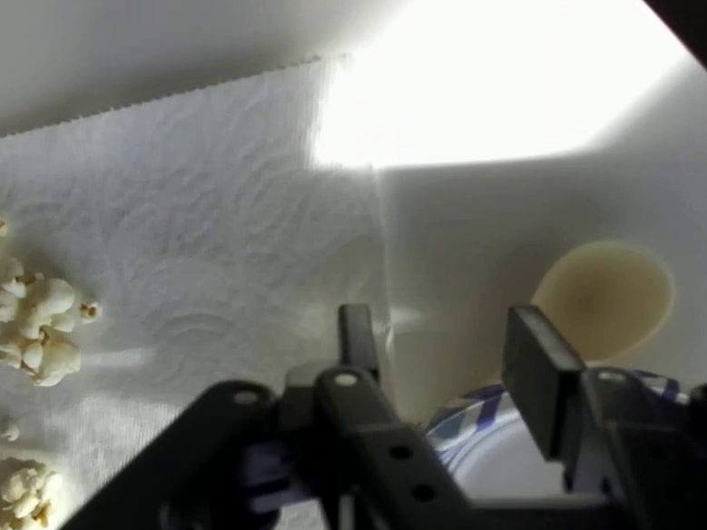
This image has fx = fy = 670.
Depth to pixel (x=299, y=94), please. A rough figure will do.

9 inches

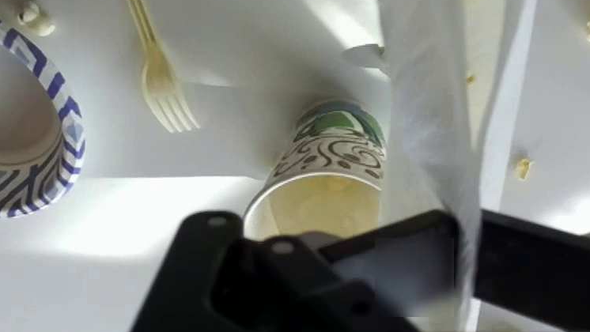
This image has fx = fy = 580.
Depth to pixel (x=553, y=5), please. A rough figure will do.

13 inches

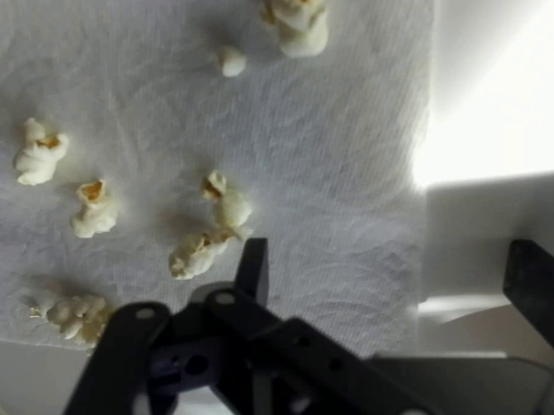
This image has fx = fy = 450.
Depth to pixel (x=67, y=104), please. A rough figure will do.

7 inches

